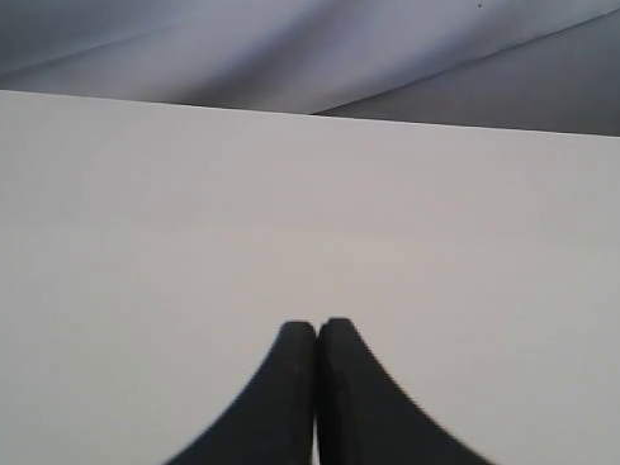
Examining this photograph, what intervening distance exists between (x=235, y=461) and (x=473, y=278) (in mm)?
403

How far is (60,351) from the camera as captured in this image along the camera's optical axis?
373 millimetres

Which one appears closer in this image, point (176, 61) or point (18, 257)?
point (18, 257)

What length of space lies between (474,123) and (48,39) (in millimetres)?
635

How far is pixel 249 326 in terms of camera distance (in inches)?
15.66

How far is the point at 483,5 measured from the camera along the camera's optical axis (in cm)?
85.5

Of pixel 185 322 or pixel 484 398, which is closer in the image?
pixel 484 398

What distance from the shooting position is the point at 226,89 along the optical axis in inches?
36.37

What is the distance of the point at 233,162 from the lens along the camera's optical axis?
0.584m

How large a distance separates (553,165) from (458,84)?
347mm

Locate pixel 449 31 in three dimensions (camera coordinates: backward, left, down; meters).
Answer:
(-0.874, -0.195, -0.282)

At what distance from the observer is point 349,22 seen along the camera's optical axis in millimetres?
868

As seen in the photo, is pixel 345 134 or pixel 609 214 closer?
pixel 609 214

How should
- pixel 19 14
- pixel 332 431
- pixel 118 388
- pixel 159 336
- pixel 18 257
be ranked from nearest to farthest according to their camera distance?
pixel 332 431 < pixel 118 388 < pixel 159 336 < pixel 18 257 < pixel 19 14

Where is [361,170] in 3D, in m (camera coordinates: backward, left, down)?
(-0.584, -0.049, -0.058)

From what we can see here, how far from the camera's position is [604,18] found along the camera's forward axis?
869 millimetres

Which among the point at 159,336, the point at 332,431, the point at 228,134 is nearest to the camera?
the point at 332,431

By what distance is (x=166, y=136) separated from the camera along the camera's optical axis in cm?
62.6

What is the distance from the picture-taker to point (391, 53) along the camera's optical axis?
2.931 feet

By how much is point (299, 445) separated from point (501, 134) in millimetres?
638

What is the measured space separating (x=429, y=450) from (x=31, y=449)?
0.300 metres

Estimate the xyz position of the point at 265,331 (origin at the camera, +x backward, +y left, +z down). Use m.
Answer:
(-0.395, 0.028, 0.063)

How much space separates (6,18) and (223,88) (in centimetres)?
30.8
